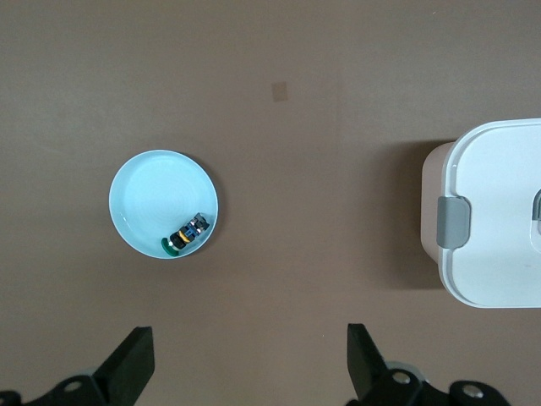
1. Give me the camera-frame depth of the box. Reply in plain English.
Approximately 39.6 centimeters.
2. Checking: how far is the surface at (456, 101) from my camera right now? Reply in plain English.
About 51.9 centimeters from the camera.
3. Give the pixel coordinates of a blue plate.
(143, 186)
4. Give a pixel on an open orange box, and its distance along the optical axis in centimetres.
This photo doesn't show any open orange box.
